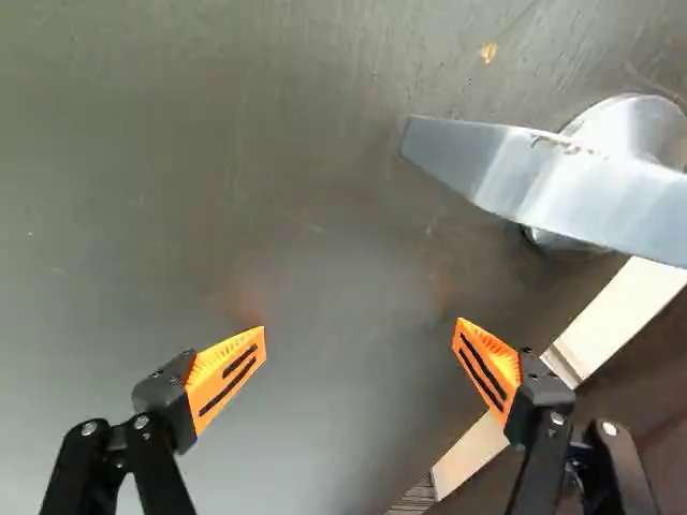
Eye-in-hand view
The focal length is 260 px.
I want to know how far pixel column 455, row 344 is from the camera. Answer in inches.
I'd estimate 6.8 inches.
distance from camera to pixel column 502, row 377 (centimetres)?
About 12.3 centimetres.
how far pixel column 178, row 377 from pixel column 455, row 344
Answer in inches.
Straight line: 6.4 inches.
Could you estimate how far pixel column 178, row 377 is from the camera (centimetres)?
Around 11.7 centimetres.
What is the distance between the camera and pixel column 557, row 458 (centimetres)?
Roughly 8.7 centimetres from the viewpoint.
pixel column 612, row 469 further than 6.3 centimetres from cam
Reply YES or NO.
YES
